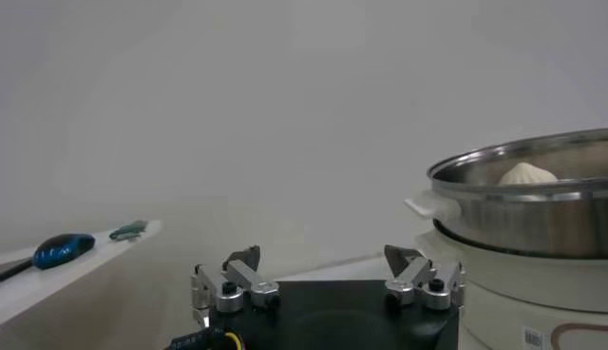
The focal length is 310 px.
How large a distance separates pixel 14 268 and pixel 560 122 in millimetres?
1022

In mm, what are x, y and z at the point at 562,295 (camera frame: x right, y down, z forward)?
(244, 112, 295)

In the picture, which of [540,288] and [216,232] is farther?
[216,232]

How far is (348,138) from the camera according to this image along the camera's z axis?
2.221 ft

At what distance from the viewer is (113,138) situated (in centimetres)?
65.2

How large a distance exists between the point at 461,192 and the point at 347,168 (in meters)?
0.356

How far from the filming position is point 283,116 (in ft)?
2.171

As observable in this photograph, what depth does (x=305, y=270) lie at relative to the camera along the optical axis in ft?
2.407

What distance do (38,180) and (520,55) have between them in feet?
3.462

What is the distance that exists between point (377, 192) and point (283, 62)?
0.345 m

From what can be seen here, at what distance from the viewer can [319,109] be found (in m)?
0.663

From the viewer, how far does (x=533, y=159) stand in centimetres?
50.0

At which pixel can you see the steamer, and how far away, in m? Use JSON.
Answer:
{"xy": [532, 205], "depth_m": 0.287}

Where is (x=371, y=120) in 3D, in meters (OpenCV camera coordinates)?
(0.139, -0.124, 0.671)

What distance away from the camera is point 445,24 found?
64.0 centimetres

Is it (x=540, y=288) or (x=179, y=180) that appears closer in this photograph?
(x=540, y=288)

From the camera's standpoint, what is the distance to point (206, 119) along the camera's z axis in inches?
25.73

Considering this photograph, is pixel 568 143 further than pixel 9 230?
No
